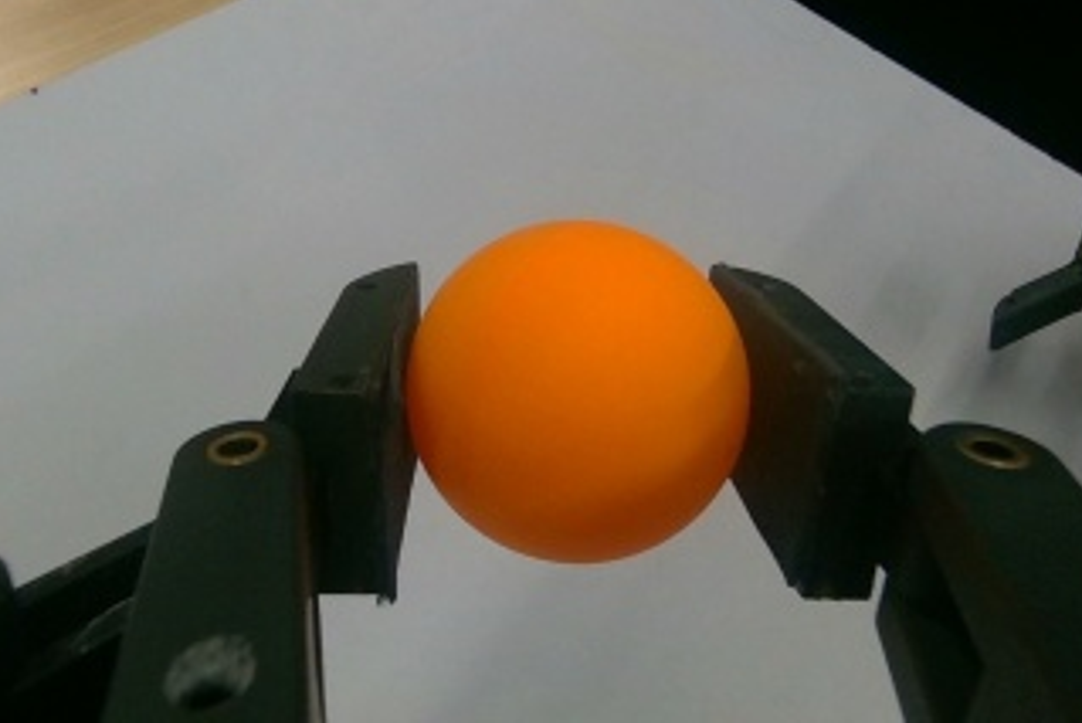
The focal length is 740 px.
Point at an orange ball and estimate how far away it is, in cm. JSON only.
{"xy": [574, 385], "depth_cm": 7.9}
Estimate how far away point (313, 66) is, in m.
0.344
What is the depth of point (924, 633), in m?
0.068
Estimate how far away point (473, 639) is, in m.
0.224
